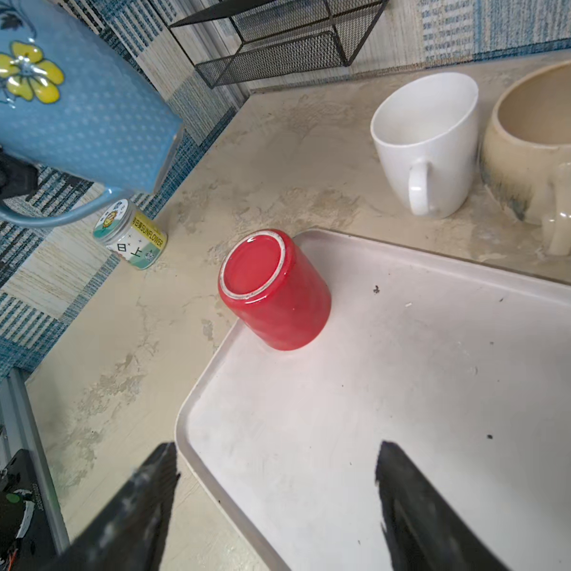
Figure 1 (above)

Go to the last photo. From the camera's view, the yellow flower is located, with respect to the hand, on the left.
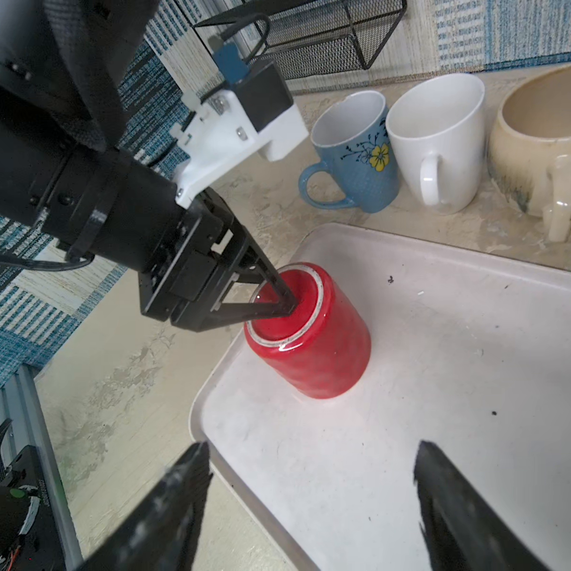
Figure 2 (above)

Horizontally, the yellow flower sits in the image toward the right.
